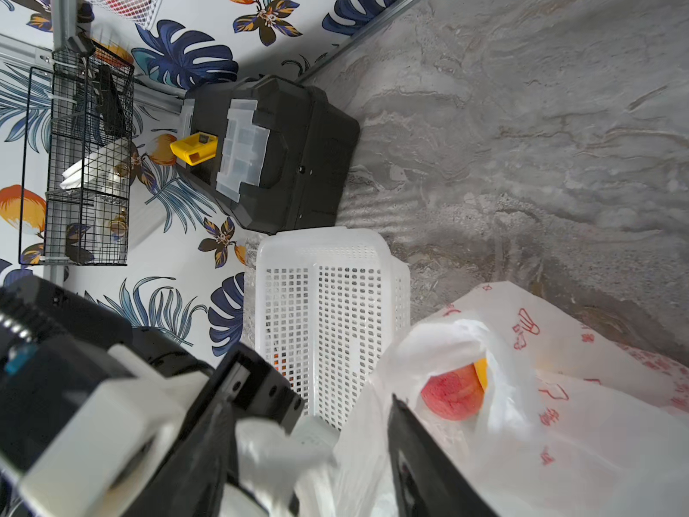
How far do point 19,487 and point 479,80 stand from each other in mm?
458

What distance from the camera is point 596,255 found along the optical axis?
0.287 meters

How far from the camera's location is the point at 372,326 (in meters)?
0.450

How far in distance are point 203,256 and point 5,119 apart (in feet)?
1.455

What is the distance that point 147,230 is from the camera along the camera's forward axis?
2.108ft

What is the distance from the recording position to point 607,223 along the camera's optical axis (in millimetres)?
284

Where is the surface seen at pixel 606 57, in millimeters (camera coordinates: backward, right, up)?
(-287, 232, 168)

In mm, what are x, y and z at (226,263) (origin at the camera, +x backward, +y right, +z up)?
(-783, -337, -12)

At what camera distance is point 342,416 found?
0.486m

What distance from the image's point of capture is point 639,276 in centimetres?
27.0

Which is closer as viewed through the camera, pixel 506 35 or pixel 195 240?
pixel 506 35

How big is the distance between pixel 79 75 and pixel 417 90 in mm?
643

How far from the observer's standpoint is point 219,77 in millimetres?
624

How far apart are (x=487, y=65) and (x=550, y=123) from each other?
0.330 ft

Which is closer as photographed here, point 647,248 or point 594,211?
point 647,248

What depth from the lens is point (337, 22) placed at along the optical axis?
0.499 meters

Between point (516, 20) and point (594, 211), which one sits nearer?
point (594, 211)
